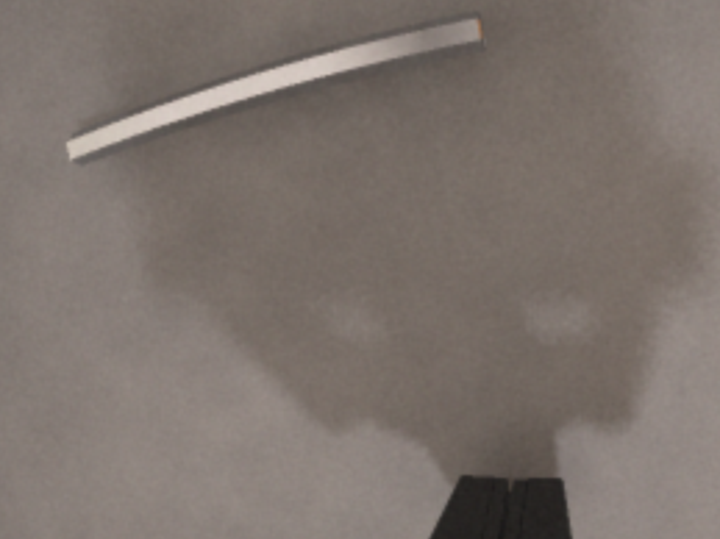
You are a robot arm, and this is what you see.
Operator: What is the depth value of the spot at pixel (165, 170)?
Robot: The spot at pixel (165, 170) is at a depth of 4.3 inches.
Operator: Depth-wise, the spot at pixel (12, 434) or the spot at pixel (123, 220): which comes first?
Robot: Of the spot at pixel (12, 434) and the spot at pixel (123, 220), the camera is closer to the spot at pixel (123, 220).
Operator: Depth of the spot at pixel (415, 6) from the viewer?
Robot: From the viewpoint of this photo, the spot at pixel (415, 6) is 3.6 inches away.
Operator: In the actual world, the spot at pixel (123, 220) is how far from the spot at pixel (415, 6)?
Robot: A string stretched from the spot at pixel (123, 220) to the spot at pixel (415, 6) would measure 2.4 inches.
